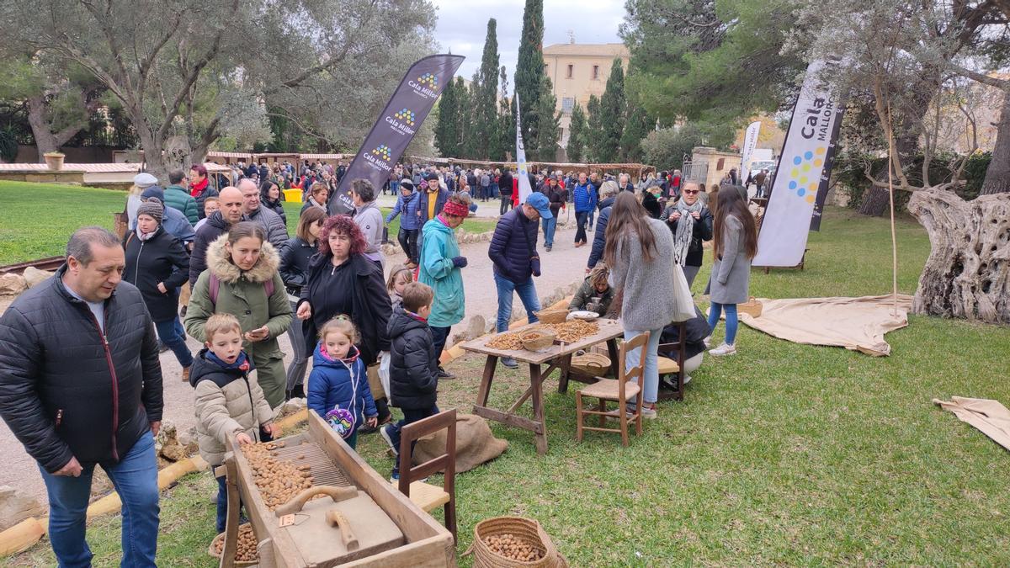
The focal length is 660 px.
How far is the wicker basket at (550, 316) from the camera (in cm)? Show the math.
Endpoints: (537, 316), (566, 316)
Physical span ~ 26.2 cm
Span in the image = 566 - 537 = 29 px
Depth = focal length * physical span / span in the image = 660 * 26.2 / 29 = 596.3 cm
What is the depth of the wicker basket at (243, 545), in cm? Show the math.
Endpoints: (207, 551), (258, 551)
Physical span ~ 26.7 cm
Span in the image = 258 - 207 = 51 px
Depth = focal length * physical span / span in the image = 660 * 26.7 / 51 = 345.5 cm
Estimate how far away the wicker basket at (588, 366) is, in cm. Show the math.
Endpoints: (570, 361), (610, 366)
Physical span ~ 36.2 cm
Span in the image = sqrt((610 - 570)**2 + (366 - 361)**2) = 40 px
Depth = focal length * physical span / span in the image = 660 * 36.2 / 40 = 597.3 cm
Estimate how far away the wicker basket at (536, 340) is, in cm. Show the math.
Endpoints: (520, 340), (555, 337)
Physical span ~ 25.5 cm
Span in the image = sqrt((555 - 520)**2 + (340 - 337)**2) = 35 px
Depth = focal length * physical span / span in the image = 660 * 25.5 / 35 = 480.9 cm
